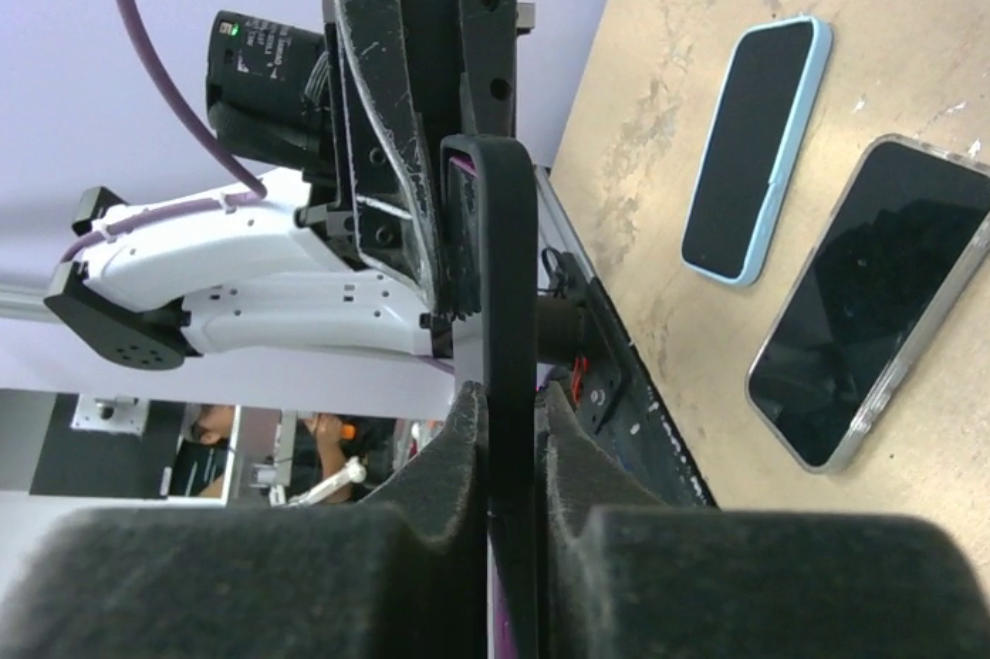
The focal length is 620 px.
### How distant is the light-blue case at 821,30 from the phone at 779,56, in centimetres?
2.7 centimetres

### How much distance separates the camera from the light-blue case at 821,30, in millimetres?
322 millimetres

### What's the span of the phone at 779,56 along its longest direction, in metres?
0.151 metres

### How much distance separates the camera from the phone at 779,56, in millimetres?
346 millimetres

